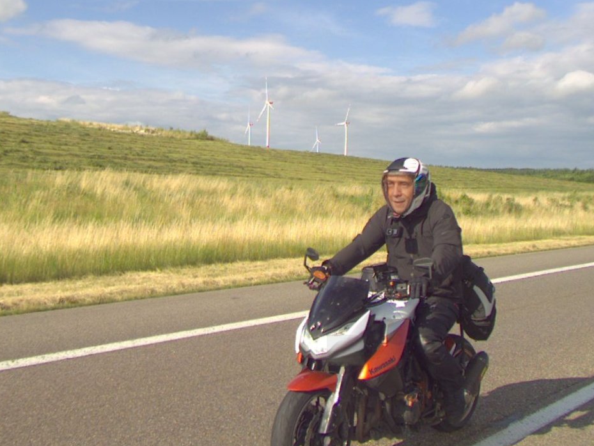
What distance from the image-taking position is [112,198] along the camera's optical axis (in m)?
29.4

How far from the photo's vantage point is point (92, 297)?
9.76 m

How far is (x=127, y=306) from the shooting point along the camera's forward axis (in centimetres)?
926

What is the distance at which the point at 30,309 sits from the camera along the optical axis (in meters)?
8.80

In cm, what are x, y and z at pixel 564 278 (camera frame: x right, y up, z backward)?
(512, -103, -1356)

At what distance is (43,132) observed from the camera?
2311 inches

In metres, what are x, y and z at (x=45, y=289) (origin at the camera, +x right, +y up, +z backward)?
(-4.58, -1.17, -11.02)

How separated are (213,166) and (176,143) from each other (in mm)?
20211

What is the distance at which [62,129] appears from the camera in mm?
66589

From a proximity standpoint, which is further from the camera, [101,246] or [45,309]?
[101,246]

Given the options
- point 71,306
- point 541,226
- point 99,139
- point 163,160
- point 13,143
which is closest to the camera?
point 71,306

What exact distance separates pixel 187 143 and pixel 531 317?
71.5 m

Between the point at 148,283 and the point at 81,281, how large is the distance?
1.40m

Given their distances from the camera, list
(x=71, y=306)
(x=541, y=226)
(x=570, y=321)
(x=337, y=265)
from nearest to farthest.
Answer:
(x=337, y=265) < (x=570, y=321) < (x=71, y=306) < (x=541, y=226)

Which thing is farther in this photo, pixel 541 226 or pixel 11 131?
pixel 11 131

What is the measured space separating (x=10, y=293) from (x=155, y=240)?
594 cm

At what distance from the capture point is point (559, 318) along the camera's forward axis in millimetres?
8831

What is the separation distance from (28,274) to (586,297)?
977cm

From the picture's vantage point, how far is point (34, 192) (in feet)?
86.2

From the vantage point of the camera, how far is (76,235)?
13384 millimetres

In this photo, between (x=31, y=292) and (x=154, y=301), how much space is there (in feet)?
7.83

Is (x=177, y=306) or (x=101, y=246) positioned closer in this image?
(x=177, y=306)

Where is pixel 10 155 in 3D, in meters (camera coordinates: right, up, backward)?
(-19.57, 4.41, -40.81)
